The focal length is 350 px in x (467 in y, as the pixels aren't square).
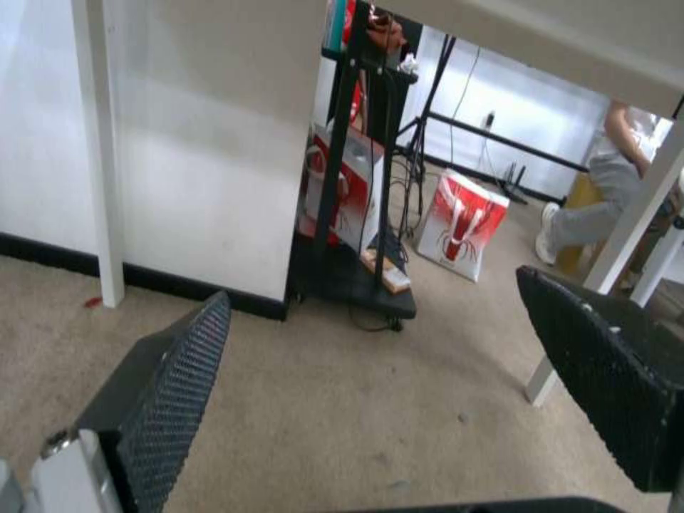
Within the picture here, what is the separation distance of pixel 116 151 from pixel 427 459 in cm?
88.8

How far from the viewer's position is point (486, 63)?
2.643 metres

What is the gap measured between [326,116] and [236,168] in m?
0.514

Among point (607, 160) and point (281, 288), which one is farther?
point (607, 160)

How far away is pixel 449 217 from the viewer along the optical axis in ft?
4.681

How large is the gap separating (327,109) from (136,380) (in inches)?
48.29

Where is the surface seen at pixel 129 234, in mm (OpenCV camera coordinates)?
(-541, -55, 854)

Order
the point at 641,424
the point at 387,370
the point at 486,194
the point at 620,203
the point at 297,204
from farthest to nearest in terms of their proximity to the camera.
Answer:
1. the point at 620,203
2. the point at 486,194
3. the point at 387,370
4. the point at 297,204
5. the point at 641,424

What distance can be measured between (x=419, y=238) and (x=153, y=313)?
3.556ft

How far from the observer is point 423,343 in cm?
107.9

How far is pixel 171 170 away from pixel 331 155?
15.68 inches

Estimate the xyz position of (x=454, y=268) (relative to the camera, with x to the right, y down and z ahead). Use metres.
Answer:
(0.479, 0.019, 1.492)

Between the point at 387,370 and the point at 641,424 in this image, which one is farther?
the point at 387,370

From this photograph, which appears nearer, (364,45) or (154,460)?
(154,460)

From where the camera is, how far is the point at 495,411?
0.958 meters

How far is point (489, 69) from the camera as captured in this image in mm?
2667

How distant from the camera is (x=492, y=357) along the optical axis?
113.6 centimetres

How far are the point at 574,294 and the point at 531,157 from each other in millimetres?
3240

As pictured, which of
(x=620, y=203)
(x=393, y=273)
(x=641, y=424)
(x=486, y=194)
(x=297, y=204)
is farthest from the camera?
(x=620, y=203)

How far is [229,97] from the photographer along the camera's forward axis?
0.751 m

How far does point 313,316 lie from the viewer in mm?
1020

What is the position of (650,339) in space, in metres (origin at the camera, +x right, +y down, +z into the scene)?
(0.066, 0.012, 0.074)

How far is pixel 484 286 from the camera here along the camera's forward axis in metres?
1.486
